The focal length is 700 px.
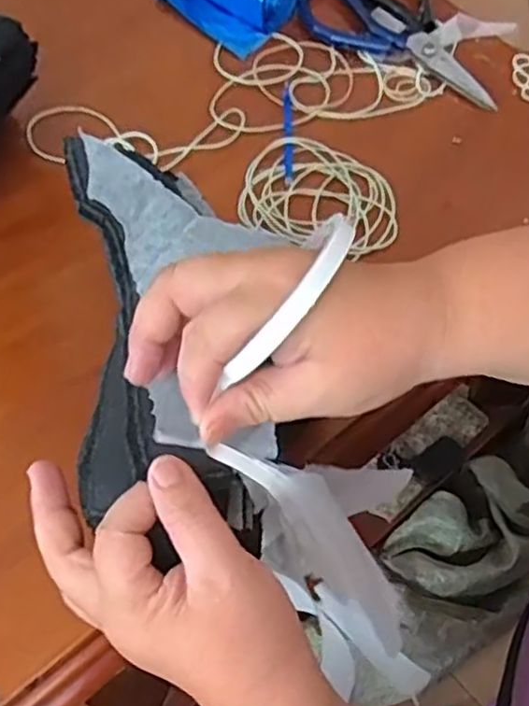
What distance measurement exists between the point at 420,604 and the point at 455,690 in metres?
0.15

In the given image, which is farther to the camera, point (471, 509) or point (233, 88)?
point (471, 509)

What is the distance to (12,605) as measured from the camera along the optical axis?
1.217ft

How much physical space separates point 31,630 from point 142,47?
460 mm

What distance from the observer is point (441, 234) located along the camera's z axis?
50.7 cm

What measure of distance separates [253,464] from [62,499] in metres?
0.09

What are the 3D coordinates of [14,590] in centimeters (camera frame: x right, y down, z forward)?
(-13.5, 13.2, 37.5)

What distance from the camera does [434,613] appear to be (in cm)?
63.3

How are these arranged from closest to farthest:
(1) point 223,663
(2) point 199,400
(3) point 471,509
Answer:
(1) point 223,663 → (2) point 199,400 → (3) point 471,509

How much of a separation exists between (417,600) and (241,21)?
52.5 centimetres

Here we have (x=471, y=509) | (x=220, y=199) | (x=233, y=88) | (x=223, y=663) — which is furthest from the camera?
(x=471, y=509)

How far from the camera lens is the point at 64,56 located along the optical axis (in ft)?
1.97

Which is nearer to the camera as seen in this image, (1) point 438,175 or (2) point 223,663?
(2) point 223,663

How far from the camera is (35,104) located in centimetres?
59.6

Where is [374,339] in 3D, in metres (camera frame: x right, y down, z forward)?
(0.045, -0.003, 0.281)

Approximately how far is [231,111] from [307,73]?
0.235ft

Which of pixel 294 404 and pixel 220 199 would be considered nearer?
pixel 294 404

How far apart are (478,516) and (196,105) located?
18.99 inches

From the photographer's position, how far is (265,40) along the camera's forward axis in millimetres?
624

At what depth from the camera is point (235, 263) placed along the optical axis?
0.986ft

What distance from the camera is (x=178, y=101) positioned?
0.59 meters

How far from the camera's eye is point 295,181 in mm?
535

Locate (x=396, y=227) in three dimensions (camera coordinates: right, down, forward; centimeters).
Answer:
(9.4, -8.1, 50.5)
